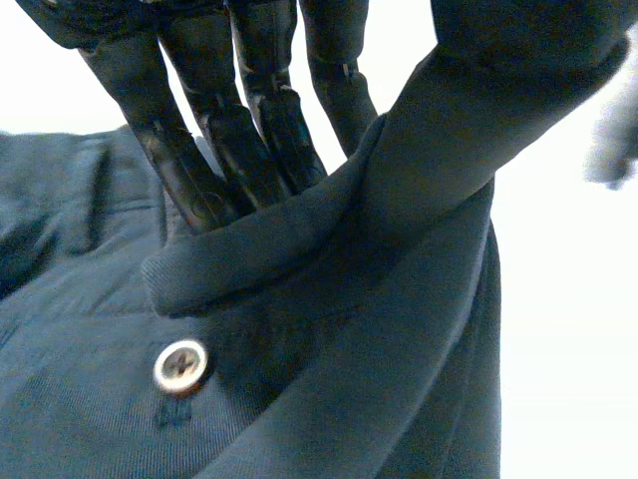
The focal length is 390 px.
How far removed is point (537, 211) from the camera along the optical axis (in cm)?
77.4

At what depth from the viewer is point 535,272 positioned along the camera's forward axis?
635mm

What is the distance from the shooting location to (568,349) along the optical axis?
459 mm

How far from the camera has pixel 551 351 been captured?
47.3 centimetres

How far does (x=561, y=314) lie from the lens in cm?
51.9

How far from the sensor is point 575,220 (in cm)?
68.5

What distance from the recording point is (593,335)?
45.4 centimetres

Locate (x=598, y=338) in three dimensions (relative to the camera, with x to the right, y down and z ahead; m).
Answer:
(0.320, 0.110, 0.445)

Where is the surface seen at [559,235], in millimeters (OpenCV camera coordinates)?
(418, -14, 678)

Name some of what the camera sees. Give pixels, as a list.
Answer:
- small round metal button [180, 366]

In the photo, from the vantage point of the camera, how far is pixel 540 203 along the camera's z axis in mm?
772
